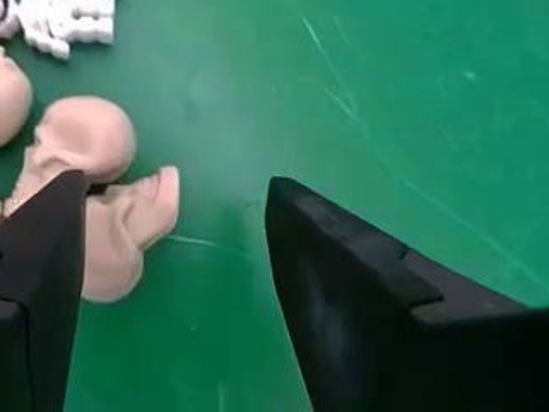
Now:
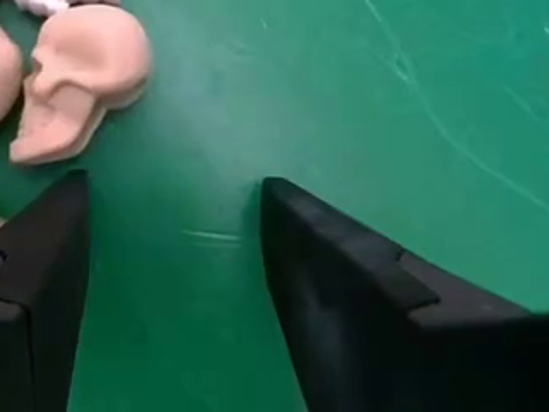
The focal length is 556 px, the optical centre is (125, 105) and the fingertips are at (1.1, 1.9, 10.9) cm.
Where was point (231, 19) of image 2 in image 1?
[204, 59]
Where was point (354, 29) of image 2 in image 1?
[307, 70]
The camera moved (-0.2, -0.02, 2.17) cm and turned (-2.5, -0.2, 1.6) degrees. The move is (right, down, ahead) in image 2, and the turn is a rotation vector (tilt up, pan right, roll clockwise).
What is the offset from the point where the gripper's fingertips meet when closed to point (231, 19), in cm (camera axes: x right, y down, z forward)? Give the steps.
Same point in image 1: (204, 59)
Lens distortion: small
Corrected for the turn = (204, 59) rotated by (2.5, 0.2, -1.6) degrees = (205, 32)
Shift in x = 205 - 231 = -26 px
Pixels from centre = 205 - 125 = 80 px
Depth = (focal length × move right - pixels from centre × move ahead) / shift = (556 × (-0.2) - 80 × 2.17) / (-26) = (-111.2 - 173.6) / (-26) = -284.8 / (-26) = 11.0 cm
Right of the camera = (x - centre x) × depth / focal length = (231 - 125) × 11.0 / 556 = 2.1 cm
Down from the camera = (y - centre y) × depth / focal length = (19 - 105) × 11.0 / 556 = -1.7 cm
Offset = (right, down, depth) - fingertips = (2.1, -1.7, 11.0) - (1.1, 1.9, 10.9) = (1.0, -3.6, 0.1) cm
If I closed now, would that point be between the fingertips? no
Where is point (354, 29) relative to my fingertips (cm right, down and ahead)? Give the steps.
Same point in image 1: (307, 70)
Lens distortion: small
Corrected for the turn = (307, 70) rotated by (2.5, 0.2, -1.6) degrees = (308, 40)
Shift in x = 308 - 354 = -46 px
Pixels from centre = 308 - 125 = 183 px
Depth = (focal length × move right - pixels from centre × move ahead) / shift = (556 × (-0.2) - 183 × 2.17) / (-46) = (-111.2 - 397.11) / (-46) = -508.31 / (-46) = 11.1 cm
Right of the camera = (x - centre x) × depth / focal length = (354 - 125) × 11.1 / 556 = 4.6 cm
Down from the camera = (y - centre y) × depth / focal length = (29 - 105) × 11.1 / 556 = -1.5 cm
Offset = (right, down, depth) - fingertips = (4.6, -1.5, 11.1) - (1.1, 1.9, 10.9) = (3.5, -3.4, 0.2) cm
If I closed now, would that point be between the fingertips? no
